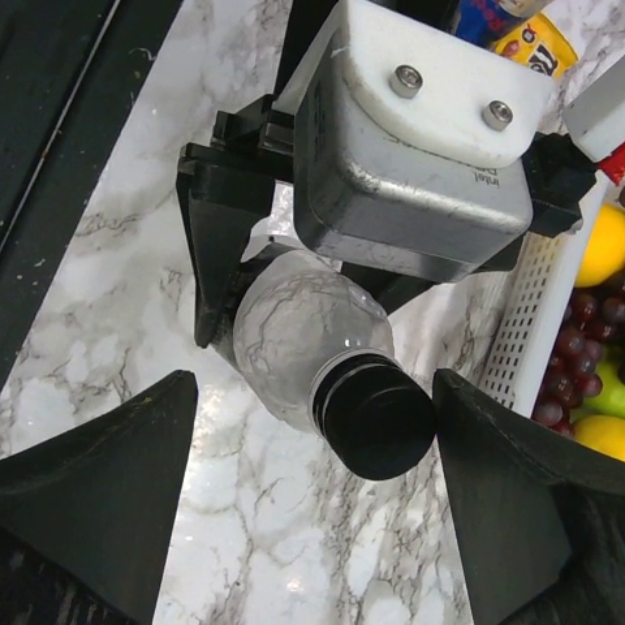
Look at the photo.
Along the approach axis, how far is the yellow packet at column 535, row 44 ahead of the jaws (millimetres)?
About 352 mm

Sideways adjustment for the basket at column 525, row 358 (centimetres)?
12.9 cm right

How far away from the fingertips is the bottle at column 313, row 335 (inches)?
About 0.9 in

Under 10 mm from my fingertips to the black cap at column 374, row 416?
No

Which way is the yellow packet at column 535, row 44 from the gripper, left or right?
Right

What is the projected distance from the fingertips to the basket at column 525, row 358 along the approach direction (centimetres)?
About 10.6 cm

